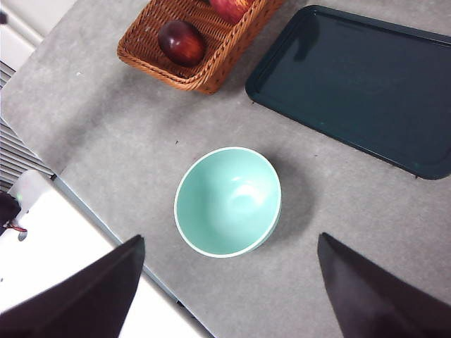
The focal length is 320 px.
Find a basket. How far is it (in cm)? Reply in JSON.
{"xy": [227, 40], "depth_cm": 40.4}
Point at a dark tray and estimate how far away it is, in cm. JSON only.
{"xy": [363, 80], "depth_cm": 38.0}
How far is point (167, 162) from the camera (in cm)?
44.8
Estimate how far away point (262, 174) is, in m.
0.361
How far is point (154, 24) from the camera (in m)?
0.511
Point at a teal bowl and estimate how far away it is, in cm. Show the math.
Pixel: (229, 193)
Edges: (227, 148), (227, 256)
Span in the image = 256 - 148 = 108 px
Real span ~ 11.9 cm
Depth = focal length * real span / span in the image = 320 * 11.9 / 108 = 35.3 cm
